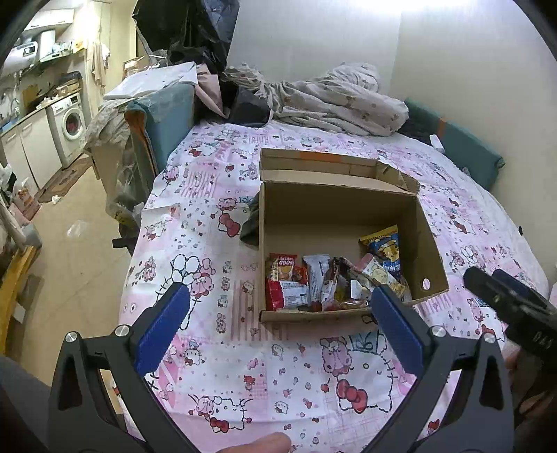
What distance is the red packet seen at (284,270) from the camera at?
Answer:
0.323 m.
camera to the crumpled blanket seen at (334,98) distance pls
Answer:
It's roughly 0.911 m from the lens.
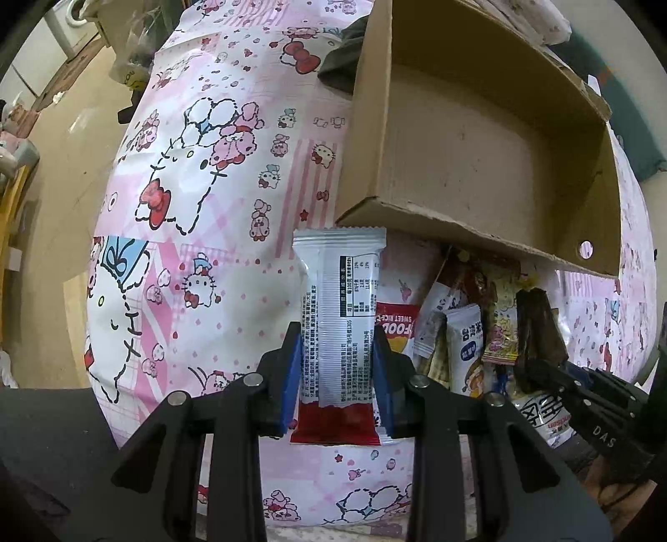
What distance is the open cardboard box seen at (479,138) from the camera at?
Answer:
0.203 m.
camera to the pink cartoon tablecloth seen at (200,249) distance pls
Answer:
It's roughly 0.164 m from the lens.
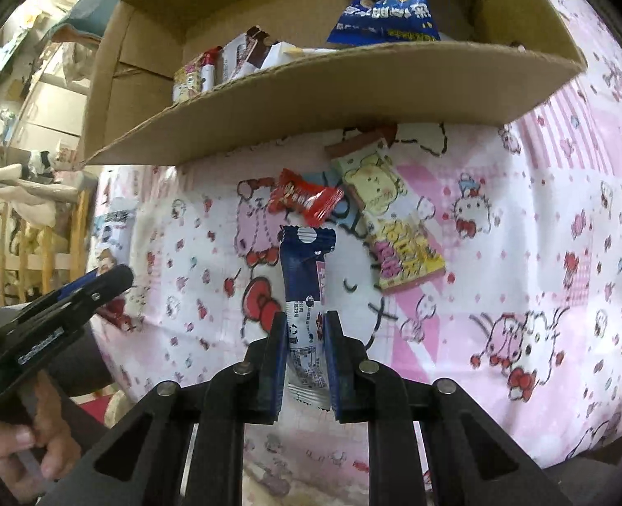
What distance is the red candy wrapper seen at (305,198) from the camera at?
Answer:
0.150 m.
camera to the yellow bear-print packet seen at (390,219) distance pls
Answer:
It's roughly 0.129 m from the lens.
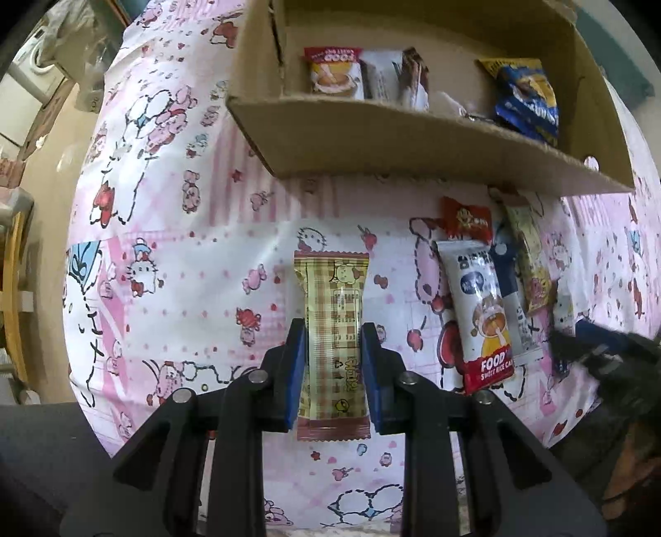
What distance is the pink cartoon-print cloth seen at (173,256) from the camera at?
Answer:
0.139 m.
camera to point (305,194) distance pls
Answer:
It's roughly 0.152 m from the lens.
